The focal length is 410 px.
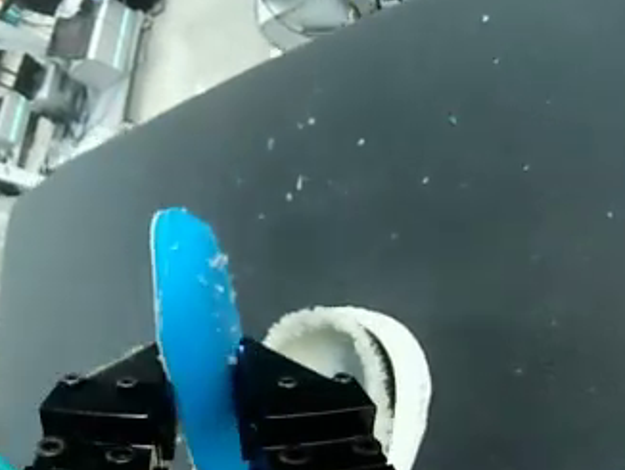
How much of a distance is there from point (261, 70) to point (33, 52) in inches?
80.03

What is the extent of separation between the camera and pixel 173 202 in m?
0.296

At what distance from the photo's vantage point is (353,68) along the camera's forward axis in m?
0.232

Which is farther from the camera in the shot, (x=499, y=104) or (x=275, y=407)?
(x=499, y=104)

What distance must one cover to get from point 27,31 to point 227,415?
2204 mm

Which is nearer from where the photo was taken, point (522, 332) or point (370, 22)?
point (522, 332)

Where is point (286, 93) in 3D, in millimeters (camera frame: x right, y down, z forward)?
(-15, -93, 256)

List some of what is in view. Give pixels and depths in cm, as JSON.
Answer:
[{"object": "insole", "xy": [198, 378], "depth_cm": 8.8}, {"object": "shoe", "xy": [367, 350], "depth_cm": 15.3}]

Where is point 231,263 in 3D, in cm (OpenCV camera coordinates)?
(-5.1, 1.8, 25.3)

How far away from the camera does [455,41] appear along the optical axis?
198mm

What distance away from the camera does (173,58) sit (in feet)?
5.270

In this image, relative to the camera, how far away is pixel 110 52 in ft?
5.191

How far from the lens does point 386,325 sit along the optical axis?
0.546 feet

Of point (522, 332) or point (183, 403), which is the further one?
point (522, 332)

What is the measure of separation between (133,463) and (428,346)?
15.1 cm

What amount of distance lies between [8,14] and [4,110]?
109.3 cm

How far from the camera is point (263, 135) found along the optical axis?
25.9 centimetres

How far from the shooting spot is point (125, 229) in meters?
0.323
